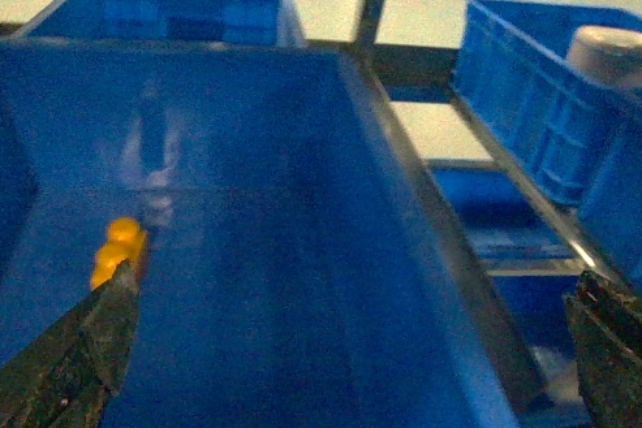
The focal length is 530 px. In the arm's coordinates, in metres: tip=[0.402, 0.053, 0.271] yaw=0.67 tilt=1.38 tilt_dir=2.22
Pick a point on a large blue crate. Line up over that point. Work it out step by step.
Large blue crate: at (448, 351)
Spot straight below the gripper: below the image
Offset right in the image: about 0.073 m
Offset up in the image: about 0.076 m
Image right, in the arm's axes = (cos(yaw), sin(yaw)) = (cos(0.67), sin(0.67)) = (0.784, 0.621)
Image up, in the arm's axes = (-sin(yaw), cos(yaw)) = (-0.621, 0.784)
Move = offset right * image right + offset up * image up = 0.073 * (0.784, 0.621) + 0.076 * (-0.621, 0.784) = (0.010, 0.105) m
Goal = tip + move = (0.402, 0.053) + (0.010, 0.105) = (0.412, 0.158) m
Length of the move = sqrt(0.010^2 + 0.105^2) = 0.105 m
Already lined up (within 0.02 m)? 0.105 >= 0.02, so no
